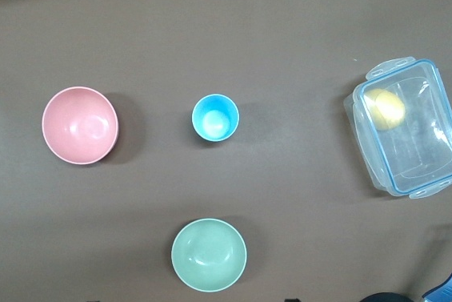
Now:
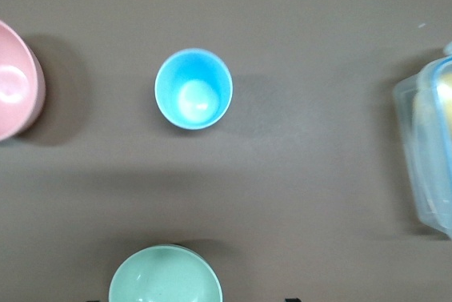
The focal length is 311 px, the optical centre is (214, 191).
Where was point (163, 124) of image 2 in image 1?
[195, 141]
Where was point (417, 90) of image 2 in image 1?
[353, 102]
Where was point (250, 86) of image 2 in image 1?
[249, 110]
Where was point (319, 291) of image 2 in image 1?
[312, 243]
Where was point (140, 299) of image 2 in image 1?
[191, 258]
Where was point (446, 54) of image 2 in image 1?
[366, 79]
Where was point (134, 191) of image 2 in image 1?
[179, 187]
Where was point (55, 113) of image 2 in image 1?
[124, 141]
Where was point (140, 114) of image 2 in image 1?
[179, 137]
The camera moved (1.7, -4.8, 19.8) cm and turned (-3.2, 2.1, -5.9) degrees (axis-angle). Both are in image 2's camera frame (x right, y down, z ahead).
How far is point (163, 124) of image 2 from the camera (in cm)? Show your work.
In image 1: (195, 141)
Lens distortion: small
Without the rotation = (195, 141) rotated by (3.2, -2.1, 5.9) degrees = (189, 121)
Parallax in x = 189 - 163 = 26 px
Pixels from centre = 189 - 214 = -25 px
Depth = (focal length × move right - pixels from centre × move ahead) / parallax = (311 × 1.7 - (-25) × 19.8) / 26 = (528.7 - (-495)) / 26 = 1023.7 / 26 = 39.4 cm
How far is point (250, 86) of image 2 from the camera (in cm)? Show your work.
In image 1: (249, 110)
Lens distortion: small
Without the rotation = (249, 110) rotated by (3.2, -2.1, 5.9) degrees = (247, 95)
Parallax in y = 95 - 86 = 9 px, too small to triangulate
Estimated depth ≈ 38.2 cm
